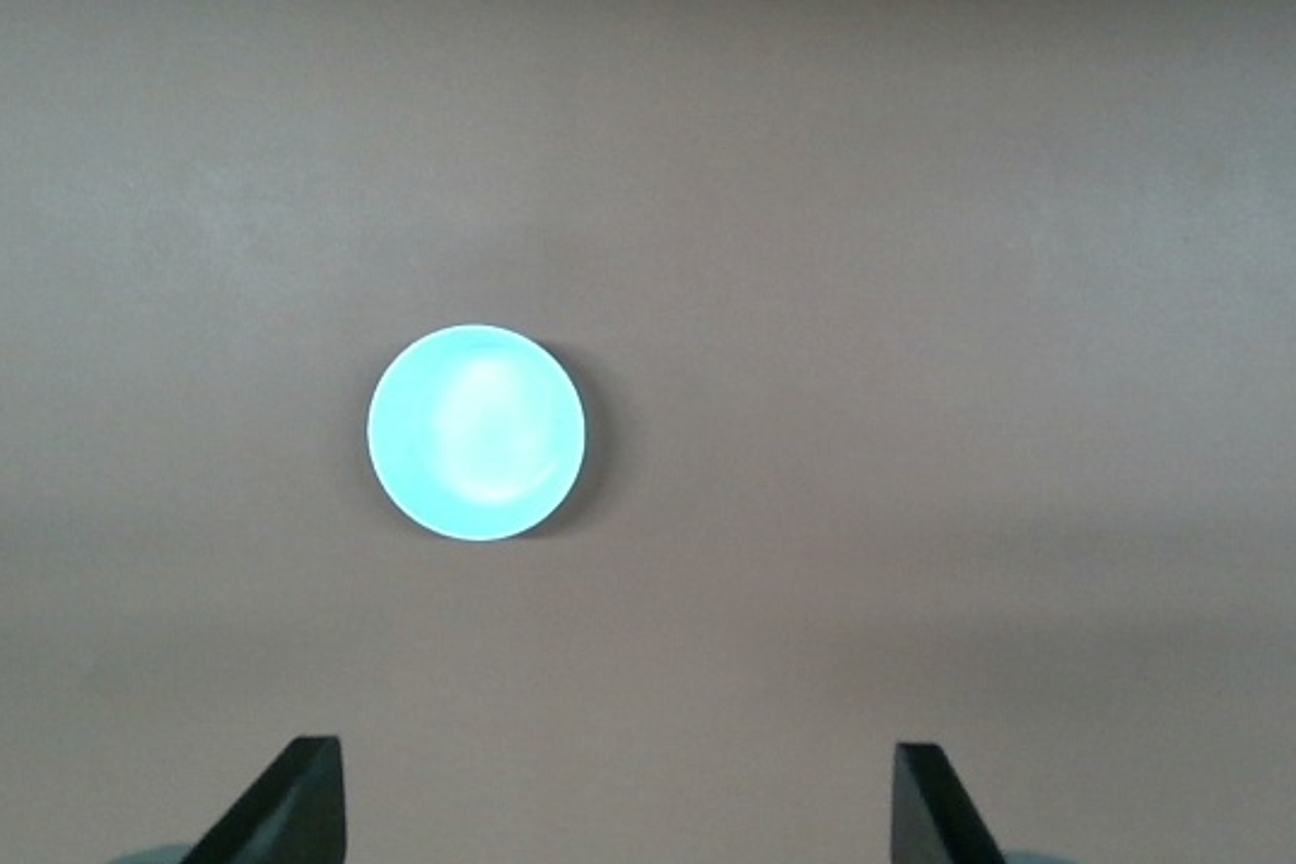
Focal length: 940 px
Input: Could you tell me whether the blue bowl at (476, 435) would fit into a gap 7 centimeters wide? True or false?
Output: false
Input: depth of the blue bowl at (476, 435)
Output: In this image, the depth of the blue bowl at (476, 435) is roughly 549 millimeters.
